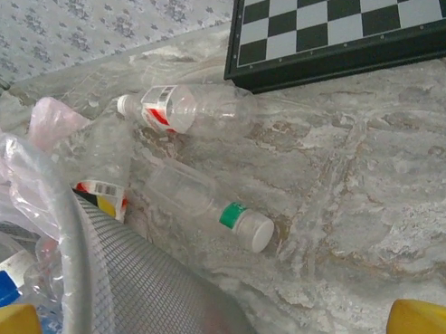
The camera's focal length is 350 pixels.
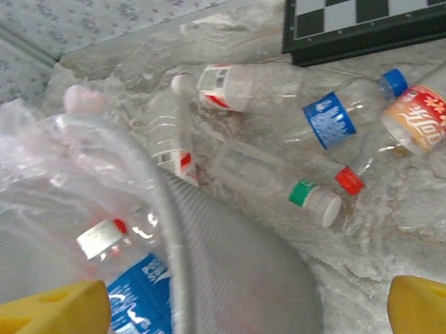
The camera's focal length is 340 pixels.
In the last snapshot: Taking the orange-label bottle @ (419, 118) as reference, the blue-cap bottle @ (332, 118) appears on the left side in the photo.
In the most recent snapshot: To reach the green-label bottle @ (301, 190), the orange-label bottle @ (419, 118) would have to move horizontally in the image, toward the left.
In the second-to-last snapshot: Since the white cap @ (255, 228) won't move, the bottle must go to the right in the image to meet it.
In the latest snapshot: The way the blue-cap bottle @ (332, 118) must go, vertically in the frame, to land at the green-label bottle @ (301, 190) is down.
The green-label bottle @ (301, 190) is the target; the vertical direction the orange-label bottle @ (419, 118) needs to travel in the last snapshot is down.
